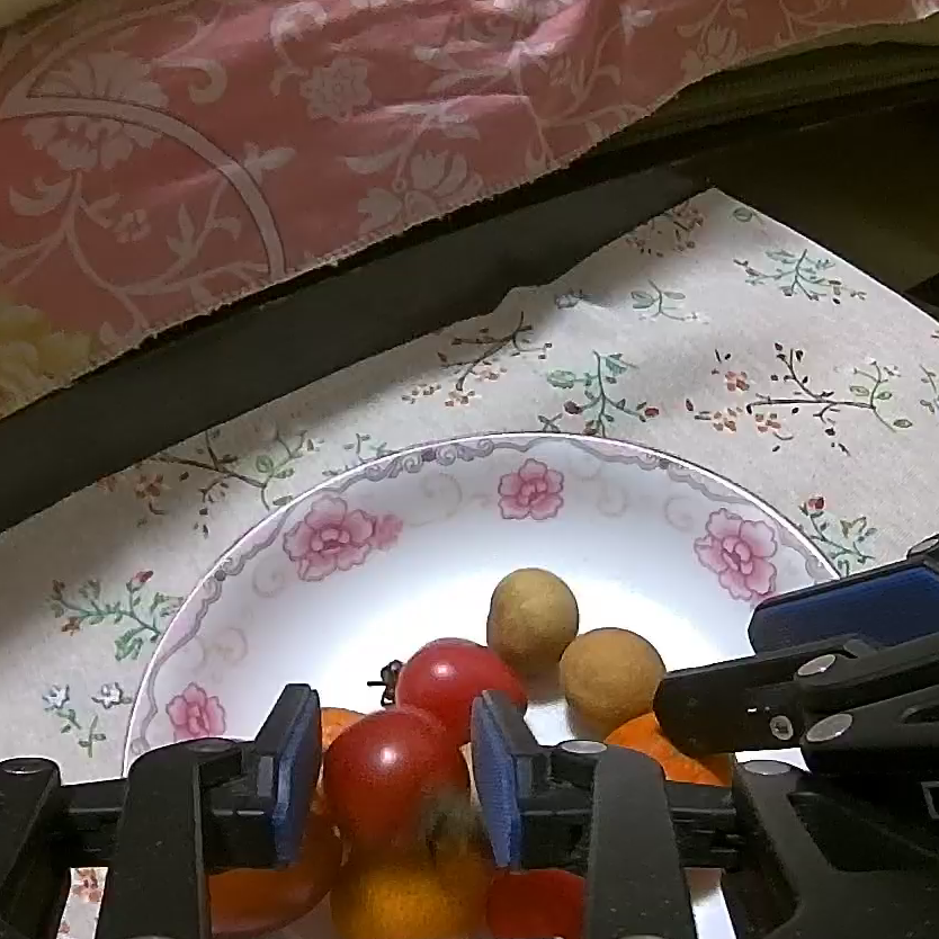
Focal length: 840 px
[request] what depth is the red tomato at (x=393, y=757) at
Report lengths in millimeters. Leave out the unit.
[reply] 137
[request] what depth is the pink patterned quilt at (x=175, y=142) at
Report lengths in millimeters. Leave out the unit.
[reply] 243
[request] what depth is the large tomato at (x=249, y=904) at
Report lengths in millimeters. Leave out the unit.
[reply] 150
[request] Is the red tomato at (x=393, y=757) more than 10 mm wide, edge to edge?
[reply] yes
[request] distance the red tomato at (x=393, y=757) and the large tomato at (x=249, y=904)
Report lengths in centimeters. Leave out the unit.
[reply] 5
